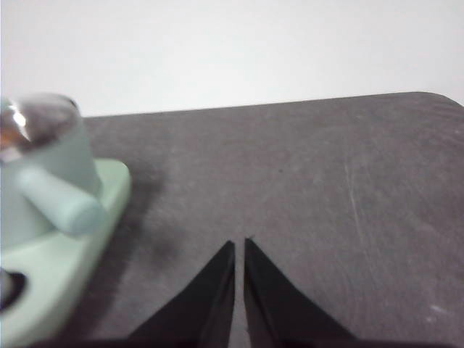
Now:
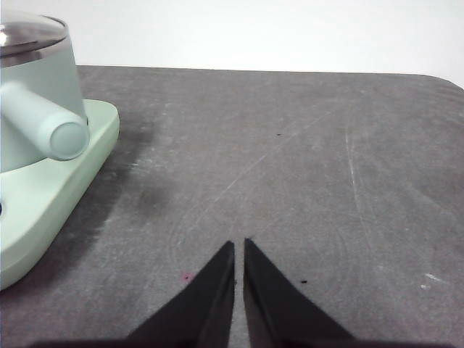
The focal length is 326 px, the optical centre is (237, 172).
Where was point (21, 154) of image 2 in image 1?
[44, 226]
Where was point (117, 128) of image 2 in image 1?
[128, 185]
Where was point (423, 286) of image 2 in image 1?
[428, 319]
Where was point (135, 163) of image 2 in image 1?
[147, 215]
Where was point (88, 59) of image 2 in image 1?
[97, 111]
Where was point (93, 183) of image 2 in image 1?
[110, 239]
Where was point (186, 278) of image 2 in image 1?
hidden
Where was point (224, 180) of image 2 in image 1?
[231, 224]
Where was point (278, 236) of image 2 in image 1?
hidden
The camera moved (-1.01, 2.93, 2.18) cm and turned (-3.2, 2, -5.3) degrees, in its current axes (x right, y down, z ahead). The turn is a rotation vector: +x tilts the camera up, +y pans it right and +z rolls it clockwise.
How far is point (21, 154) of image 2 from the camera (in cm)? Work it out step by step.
In image 1: (44, 226)
Lens distortion: small
Without the rotation = (44, 226) rotated by (3.2, -2, 5.3) degrees = (26, 190)
Shift in y = 190 − 154 = 36 px
Pixels from centre = 190 − 172 = 18 px
Depth = (focal length × move down − pixels from centre × move ahead) ÷ shift = (326 × 2.93 − 18 × 2.18) ÷ 36 = (955.18 − 39.24) ÷ 36 = 915.94 ÷ 36 = 25.4 cm
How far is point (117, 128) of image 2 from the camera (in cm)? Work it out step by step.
In image 1: (128, 185)
Lens distortion: small
Without the rotation = (128, 185) rotated by (3.2, -2, 5.3) degrees = (115, 156)
Shift in y = 156 − 128 = 28 px
Pixels from centre = 156 − 172 = -16 px
Depth = (focal length × move down − pixels from centre × move ahead) ÷ shift = (326 × 2.93 − (-16) × 2.18) ÷ 28 = (955.18 − (-34.88)) ÷ 28 = 990.06 ÷ 28 = 35.4 cm
